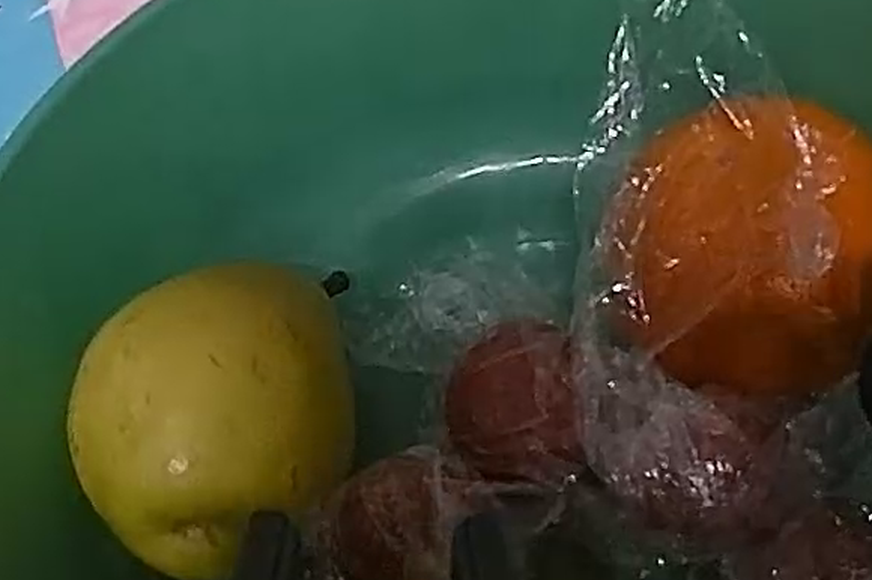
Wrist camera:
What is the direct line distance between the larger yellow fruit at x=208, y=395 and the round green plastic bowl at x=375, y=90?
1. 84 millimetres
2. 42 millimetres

1. 84 millimetres

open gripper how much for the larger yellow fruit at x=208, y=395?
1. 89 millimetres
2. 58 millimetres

2. 58 millimetres

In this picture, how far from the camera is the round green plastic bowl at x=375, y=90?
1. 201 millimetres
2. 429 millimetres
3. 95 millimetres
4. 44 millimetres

1. 201 millimetres

